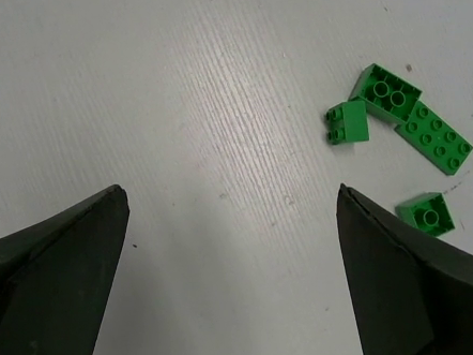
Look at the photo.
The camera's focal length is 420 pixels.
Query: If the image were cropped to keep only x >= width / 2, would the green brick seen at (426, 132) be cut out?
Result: no
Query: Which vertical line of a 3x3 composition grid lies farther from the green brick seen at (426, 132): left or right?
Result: left
